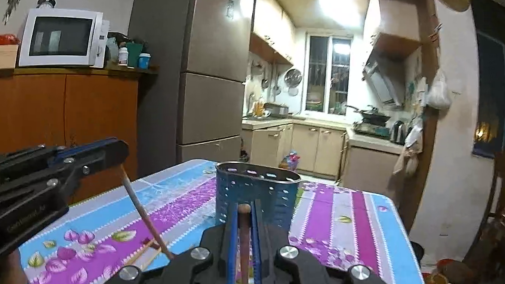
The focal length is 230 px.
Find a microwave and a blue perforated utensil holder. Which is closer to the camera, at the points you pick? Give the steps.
Microwave: pixel (63, 39), depth ≈ 60.4 cm
Blue perforated utensil holder: pixel (240, 182), depth ≈ 38.4 cm
Compare the depths: 38.4 < 60.4
Answer: blue perforated utensil holder
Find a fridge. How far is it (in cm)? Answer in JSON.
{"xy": [194, 20], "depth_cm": 94.3}
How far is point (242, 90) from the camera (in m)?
1.45
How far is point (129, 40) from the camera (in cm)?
98.6
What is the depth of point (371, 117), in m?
2.04
